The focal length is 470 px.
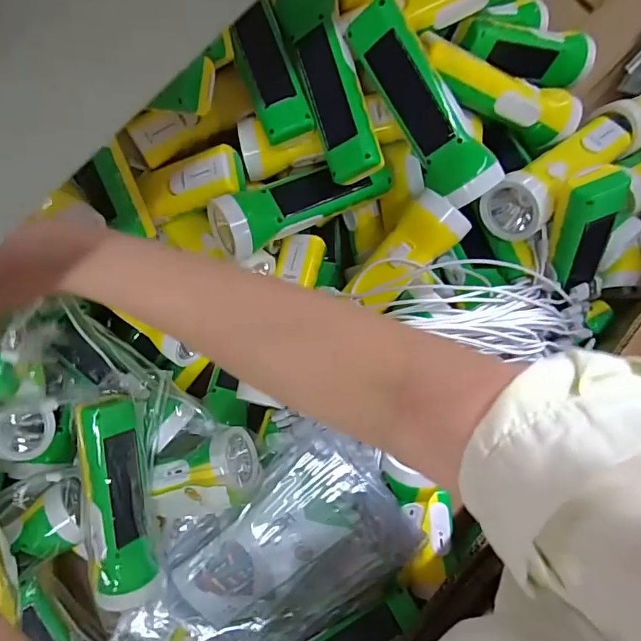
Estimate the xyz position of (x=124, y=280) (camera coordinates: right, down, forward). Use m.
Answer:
(-0.107, -0.022, 0.252)

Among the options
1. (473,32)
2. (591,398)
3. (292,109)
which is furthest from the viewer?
(473,32)

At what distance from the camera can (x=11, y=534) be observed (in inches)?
14.01

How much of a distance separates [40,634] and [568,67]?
74.2 centimetres

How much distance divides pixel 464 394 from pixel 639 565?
0.271 feet

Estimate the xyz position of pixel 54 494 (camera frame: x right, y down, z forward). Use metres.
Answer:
(-0.217, 0.142, 0.364)

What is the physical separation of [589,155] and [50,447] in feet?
1.768

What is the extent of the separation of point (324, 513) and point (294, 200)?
0.923 ft

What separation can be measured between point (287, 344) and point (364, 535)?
238 mm

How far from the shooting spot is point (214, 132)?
42.0 cm

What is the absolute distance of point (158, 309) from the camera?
252 mm

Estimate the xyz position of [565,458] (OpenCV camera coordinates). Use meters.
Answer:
(0.082, 0.047, 0.160)

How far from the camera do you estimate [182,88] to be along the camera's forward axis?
349 millimetres

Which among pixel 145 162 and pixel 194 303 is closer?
pixel 194 303

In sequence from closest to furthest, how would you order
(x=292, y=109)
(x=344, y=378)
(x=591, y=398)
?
1. (x=591, y=398)
2. (x=344, y=378)
3. (x=292, y=109)

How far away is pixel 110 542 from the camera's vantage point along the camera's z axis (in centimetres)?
35.3

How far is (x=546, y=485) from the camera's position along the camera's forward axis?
0.529ft

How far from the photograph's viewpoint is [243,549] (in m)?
0.401

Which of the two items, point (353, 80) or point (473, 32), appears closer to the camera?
point (353, 80)

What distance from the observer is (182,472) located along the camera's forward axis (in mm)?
386

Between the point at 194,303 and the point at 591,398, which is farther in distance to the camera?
the point at 194,303

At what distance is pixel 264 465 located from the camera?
1.315ft

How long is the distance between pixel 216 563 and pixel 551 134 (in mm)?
495
